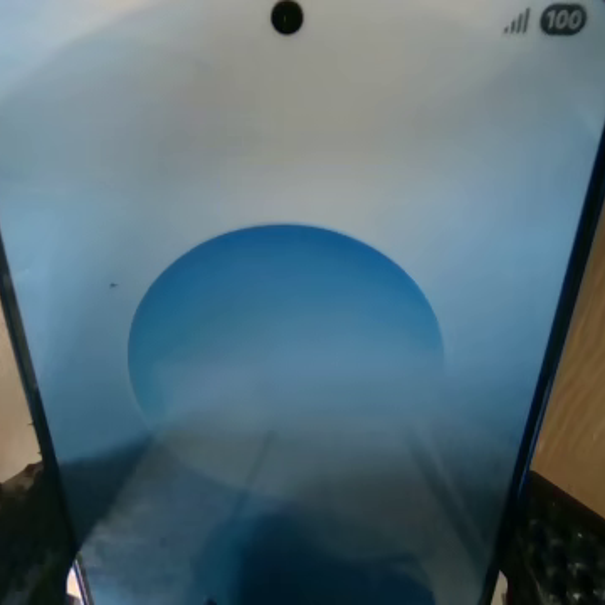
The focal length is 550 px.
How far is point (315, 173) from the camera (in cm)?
6.8
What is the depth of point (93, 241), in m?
0.072
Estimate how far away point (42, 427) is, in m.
0.085
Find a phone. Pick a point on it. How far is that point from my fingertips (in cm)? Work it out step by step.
Where the fingertips would meet: at (293, 497), depth ≈ 9.5 cm
Phone: at (288, 178), depth ≈ 6.8 cm
Ahead = object depth − fingertip depth = 6.8 − 9.5 = -2.7 cm
Right of the fingertips ≈ 0.0 cm
Down from the fingertips ≈ -4.9 cm
Total distance = √(ahead² + right² + down²) = √((-2.7)² + 0.0² + (-4.9)²) = 5.6 cm
